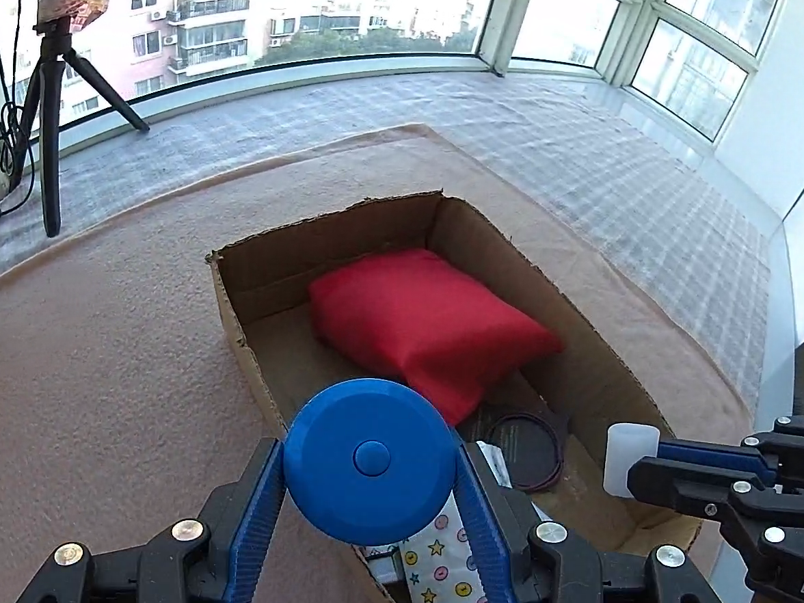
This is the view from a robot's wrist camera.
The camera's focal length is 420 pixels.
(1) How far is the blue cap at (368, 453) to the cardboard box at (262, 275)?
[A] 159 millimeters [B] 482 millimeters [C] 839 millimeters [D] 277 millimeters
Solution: A
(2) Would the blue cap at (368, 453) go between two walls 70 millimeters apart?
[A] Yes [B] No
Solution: A
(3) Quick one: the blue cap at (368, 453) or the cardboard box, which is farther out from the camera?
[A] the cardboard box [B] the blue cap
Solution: A
